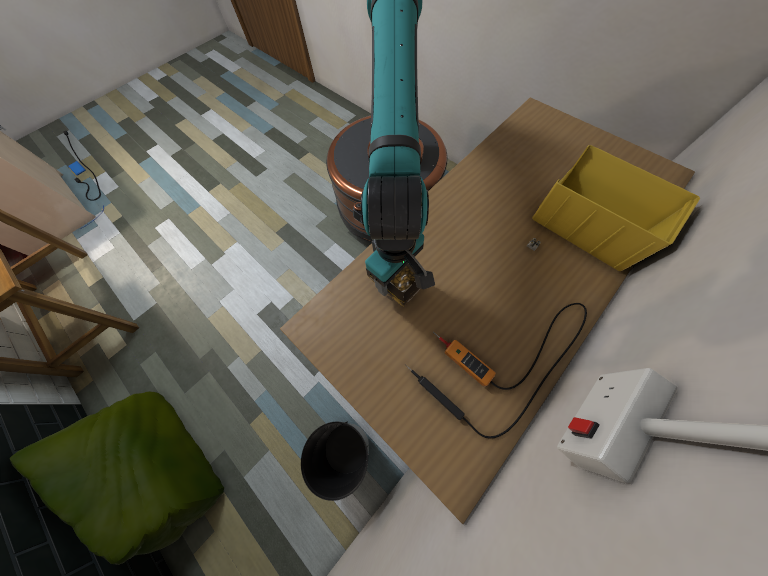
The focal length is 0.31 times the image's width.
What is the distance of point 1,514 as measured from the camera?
82.1cm

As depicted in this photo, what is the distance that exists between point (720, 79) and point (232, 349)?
216.9 centimetres

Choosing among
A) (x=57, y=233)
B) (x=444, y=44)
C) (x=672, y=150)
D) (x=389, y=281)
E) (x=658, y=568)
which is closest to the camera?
(x=658, y=568)

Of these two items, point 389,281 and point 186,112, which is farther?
point 186,112

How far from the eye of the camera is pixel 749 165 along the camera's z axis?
503mm

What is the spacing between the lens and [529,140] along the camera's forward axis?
2.612 feet

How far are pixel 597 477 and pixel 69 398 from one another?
2035 mm

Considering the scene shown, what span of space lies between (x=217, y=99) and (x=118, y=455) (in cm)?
254.6

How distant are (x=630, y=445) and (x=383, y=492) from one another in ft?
3.740

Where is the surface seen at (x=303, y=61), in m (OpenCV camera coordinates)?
(-0.646, -1.817, 2.159)

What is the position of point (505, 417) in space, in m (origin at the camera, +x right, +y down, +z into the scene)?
(0.231, 0.246, 0.511)

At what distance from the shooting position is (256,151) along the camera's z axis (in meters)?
1.973

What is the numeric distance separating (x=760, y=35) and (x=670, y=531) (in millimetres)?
1350

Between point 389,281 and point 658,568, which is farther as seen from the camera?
point 389,281

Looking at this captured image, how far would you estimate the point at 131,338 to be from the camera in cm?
144.4

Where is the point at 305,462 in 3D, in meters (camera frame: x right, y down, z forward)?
(-0.285, 0.634, 0.978)

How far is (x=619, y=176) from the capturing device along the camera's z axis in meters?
0.612

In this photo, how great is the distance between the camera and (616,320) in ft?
1.684

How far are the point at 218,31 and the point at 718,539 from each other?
4051 mm

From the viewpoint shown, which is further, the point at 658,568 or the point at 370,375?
the point at 370,375

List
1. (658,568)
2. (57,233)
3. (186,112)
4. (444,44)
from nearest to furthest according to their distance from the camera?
(658,568), (444,44), (57,233), (186,112)

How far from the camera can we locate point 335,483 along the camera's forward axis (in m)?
1.041

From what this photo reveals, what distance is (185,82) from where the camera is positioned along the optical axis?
92.61 inches
